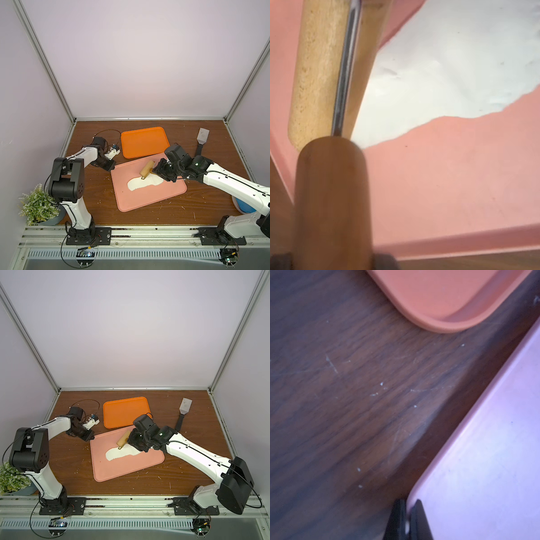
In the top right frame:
<question>Of point x=287, y=152 and point x=523, y=64, which lies nearer to the camera?</question>
<answer>point x=523, y=64</answer>
<question>How distant is point x=480, y=124 from the dough seen at x=469, y=49, in inches? Round it.</question>
<answer>2 inches</answer>
<question>Quick one: depth of point x=480, y=124, in inches? Round it.</question>
<answer>9 inches</answer>
<question>depth from camera for the dough seen at x=469, y=49
Answer in inches. Round it.</question>
<answer>9 inches</answer>
<question>the camera and point x=506, y=88 less than 4 inches apart? True or false?</question>
<answer>false</answer>
<question>How far into the scene is point x=485, y=148, counting from the camera, in inches? Round it.</question>
<answer>10 inches</answer>
<question>Distance from camera to point x=425, y=195: does it exceed 6 inches? True or false?</question>
<answer>true</answer>
